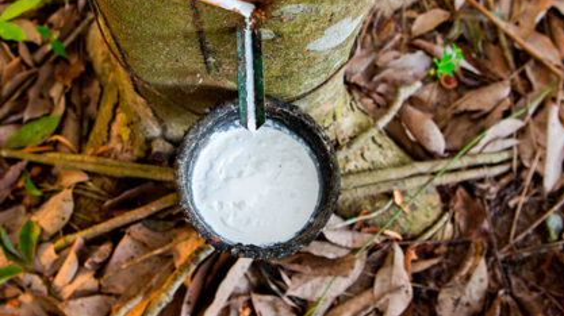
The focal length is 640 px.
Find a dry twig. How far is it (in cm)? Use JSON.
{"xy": [118, 222], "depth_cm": 58.5}
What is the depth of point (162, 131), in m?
0.581
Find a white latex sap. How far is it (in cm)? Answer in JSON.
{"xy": [254, 185], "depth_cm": 51.8}
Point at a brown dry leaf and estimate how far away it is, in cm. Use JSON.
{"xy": [555, 149], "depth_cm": 64.3}
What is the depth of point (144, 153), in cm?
60.2
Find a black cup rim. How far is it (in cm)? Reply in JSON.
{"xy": [292, 124], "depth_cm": 51.8}
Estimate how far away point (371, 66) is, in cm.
68.5
